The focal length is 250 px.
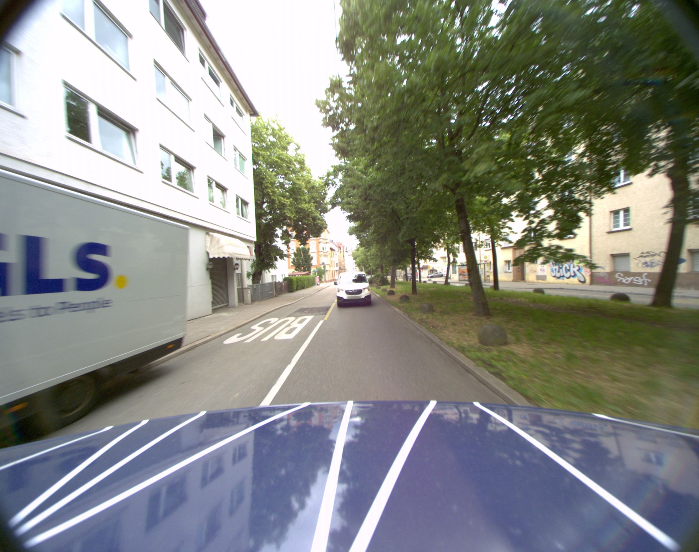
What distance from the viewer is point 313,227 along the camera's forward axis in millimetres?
22101

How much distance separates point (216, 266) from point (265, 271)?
10.6m

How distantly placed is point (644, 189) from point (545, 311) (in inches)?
618

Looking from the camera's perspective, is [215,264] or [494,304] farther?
[215,264]

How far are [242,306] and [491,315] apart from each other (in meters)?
13.1

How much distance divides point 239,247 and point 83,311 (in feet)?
32.8

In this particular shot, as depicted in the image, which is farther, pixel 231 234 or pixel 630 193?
pixel 630 193

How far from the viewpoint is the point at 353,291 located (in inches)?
475

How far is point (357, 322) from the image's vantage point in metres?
8.72

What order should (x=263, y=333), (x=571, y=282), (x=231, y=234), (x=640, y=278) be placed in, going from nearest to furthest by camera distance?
(x=263, y=333) → (x=231, y=234) → (x=640, y=278) → (x=571, y=282)

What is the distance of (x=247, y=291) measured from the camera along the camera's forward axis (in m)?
15.3

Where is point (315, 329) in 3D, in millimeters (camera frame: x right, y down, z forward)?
(-1184, 1671, 8108)

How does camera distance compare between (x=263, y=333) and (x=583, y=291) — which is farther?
(x=583, y=291)

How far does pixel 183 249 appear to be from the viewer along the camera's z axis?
464cm

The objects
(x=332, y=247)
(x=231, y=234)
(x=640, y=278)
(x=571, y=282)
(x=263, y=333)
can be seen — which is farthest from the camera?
(x=332, y=247)

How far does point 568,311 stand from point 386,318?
18.0 ft

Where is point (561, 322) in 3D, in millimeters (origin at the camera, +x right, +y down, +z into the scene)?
(4875, 1016, 5691)

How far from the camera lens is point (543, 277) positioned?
23.8m

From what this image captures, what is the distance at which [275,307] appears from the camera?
47.1 feet

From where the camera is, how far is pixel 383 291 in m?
19.5

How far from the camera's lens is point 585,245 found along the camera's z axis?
762 inches

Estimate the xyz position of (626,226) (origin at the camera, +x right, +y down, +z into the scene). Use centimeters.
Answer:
(1890, -362, 1681)

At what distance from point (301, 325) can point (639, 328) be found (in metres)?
8.87
